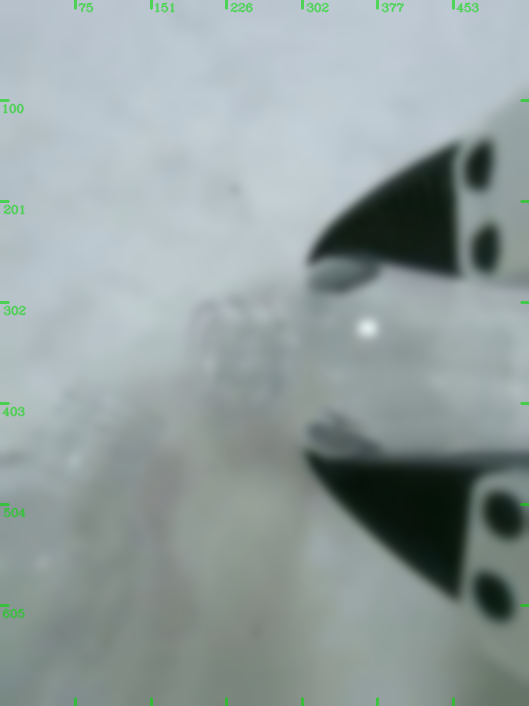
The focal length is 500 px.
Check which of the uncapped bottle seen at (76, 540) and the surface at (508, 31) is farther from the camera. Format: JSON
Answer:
{"result": "surface at (508, 31)"}
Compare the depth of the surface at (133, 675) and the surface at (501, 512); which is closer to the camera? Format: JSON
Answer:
{"result": "surface at (501, 512)"}
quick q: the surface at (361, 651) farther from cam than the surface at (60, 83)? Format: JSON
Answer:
{"result": true}
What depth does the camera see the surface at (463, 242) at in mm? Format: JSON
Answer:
{"result_mm": 80}
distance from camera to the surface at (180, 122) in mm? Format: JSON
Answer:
{"result_mm": 121}
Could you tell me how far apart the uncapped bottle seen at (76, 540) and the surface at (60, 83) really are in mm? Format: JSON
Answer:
{"result_mm": 102}
